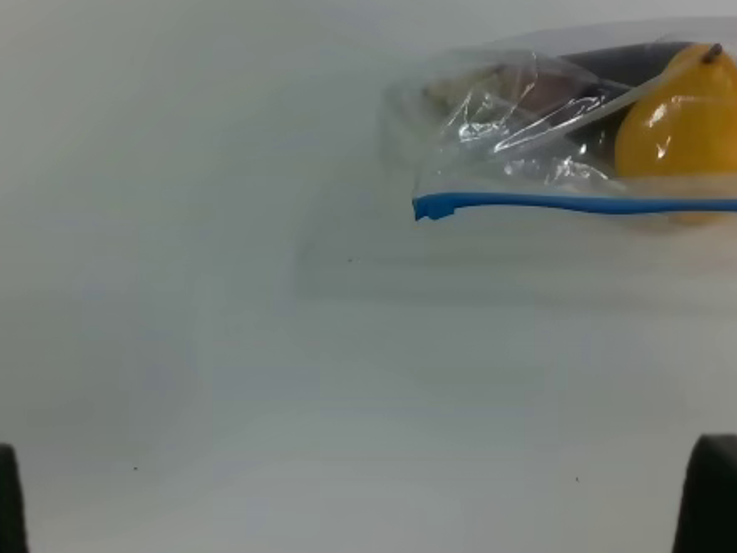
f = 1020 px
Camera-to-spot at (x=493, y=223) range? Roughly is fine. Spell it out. Four hundred ninety-two millimetres
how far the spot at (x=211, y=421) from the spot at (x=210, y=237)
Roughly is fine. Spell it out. One hundred seven millimetres
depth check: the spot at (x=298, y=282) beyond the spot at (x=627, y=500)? Yes
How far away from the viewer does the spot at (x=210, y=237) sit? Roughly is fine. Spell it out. Four hundred eighty-two millimetres
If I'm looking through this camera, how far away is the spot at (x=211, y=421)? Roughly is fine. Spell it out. Four hundred nine millimetres
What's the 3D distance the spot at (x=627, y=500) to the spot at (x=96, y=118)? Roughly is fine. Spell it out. Three hundred thirty-five millimetres
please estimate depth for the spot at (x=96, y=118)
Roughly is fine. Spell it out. Five hundred forty-five millimetres
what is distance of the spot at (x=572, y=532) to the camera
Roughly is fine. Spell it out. Three hundred eighty millimetres
